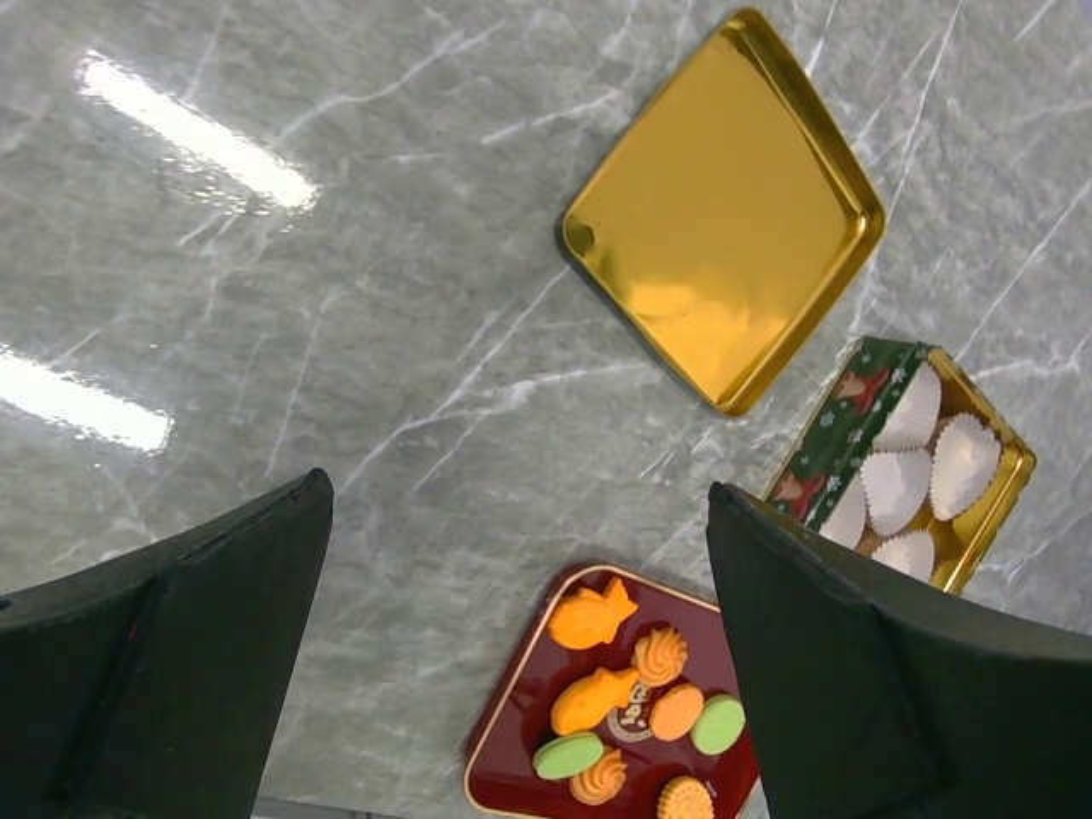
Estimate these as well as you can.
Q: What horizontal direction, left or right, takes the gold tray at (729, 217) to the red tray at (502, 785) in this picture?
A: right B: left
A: B
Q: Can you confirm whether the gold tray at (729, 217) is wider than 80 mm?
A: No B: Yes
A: B
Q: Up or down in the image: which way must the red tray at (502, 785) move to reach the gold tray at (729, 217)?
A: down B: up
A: B
